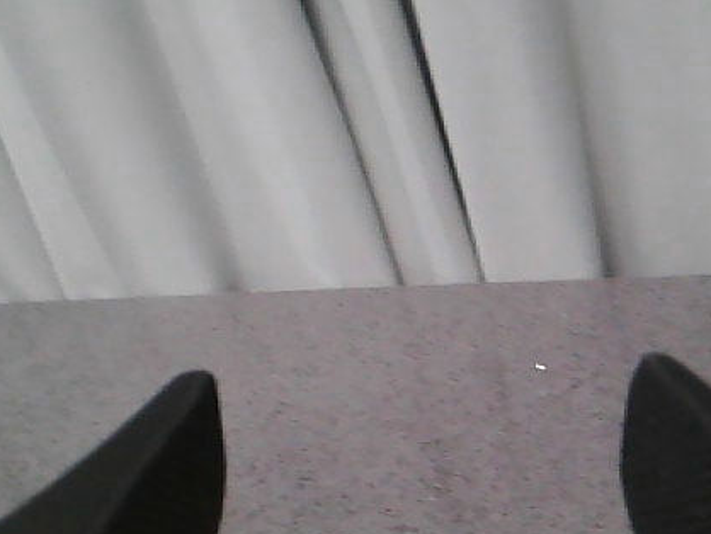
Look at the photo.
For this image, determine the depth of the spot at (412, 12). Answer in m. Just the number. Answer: 0.57
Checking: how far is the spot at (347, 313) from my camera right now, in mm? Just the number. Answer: 680
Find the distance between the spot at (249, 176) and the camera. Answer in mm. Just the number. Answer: 713
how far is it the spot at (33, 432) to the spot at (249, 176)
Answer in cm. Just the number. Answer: 26
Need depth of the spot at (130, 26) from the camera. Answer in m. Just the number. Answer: 0.69
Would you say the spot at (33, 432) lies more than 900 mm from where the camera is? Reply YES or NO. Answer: NO
